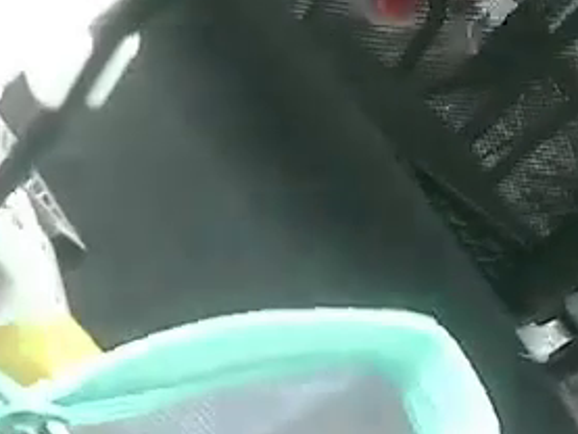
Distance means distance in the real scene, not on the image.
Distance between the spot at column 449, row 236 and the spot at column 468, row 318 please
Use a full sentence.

From the spot at column 449, row 236 to the spot at column 468, row 318 it is 52 mm.

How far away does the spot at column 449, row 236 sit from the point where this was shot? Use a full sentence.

The spot at column 449, row 236 appears at a camera distance of 528 mm.

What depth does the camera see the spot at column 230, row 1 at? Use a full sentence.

The camera's distance to the spot at column 230, row 1 comes out to 556 mm.

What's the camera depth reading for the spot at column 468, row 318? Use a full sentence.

Measured from the camera, the spot at column 468, row 318 is 497 mm away.

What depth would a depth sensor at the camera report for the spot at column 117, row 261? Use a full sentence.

The spot at column 117, row 261 lies at roughly 418 mm from the camera.

